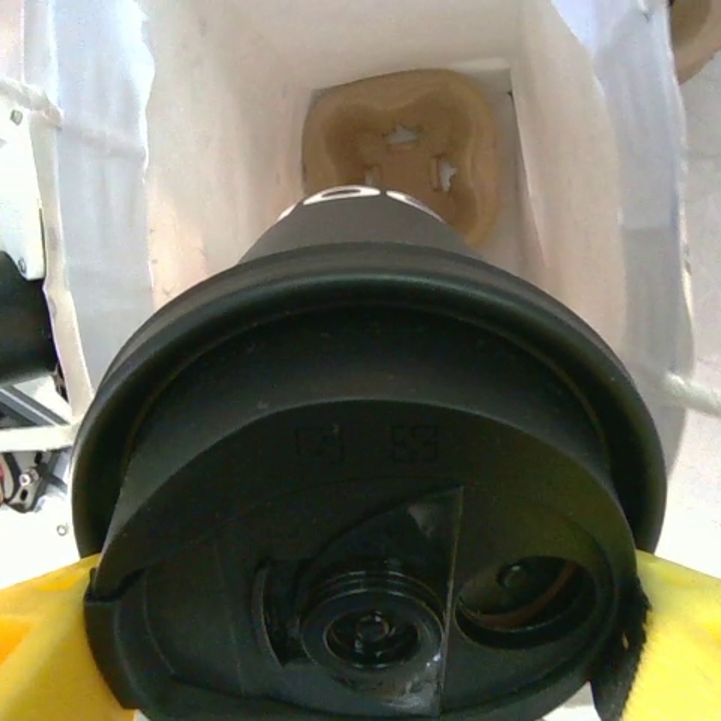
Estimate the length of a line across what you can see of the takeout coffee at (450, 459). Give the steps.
Physical size ≈ 8.6 cm
Opposite edges: (75, 459), (663, 459)
Apparent size = 663 − 75 = 588 px
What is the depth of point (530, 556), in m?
0.08
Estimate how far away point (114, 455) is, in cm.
8.7
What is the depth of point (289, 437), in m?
0.07
